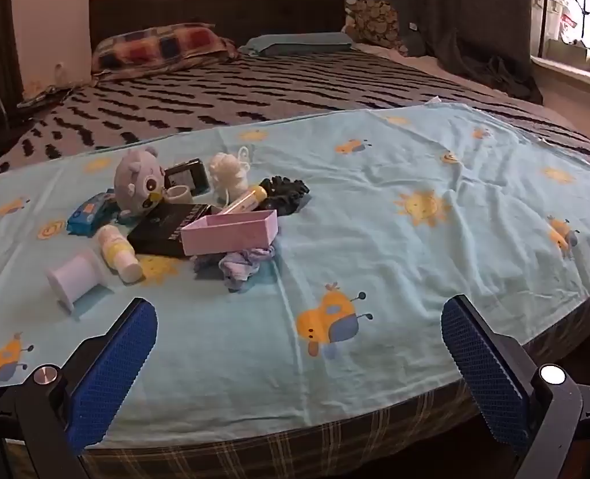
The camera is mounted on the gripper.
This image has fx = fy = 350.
Is the surface at column 243, row 144 nearer the camera than the surface at column 301, row 373 is?
Options: Yes | No
Answer: No
Would you say the surface at column 150, row 82 is behind the surface at column 504, row 246, depth-wise, from the camera's view?
Options: No | Yes
Answer: Yes
Which has the lower depth value, the surface at column 346, row 404 or the surface at column 80, row 239?
Options: the surface at column 346, row 404 | the surface at column 80, row 239
Answer: the surface at column 346, row 404
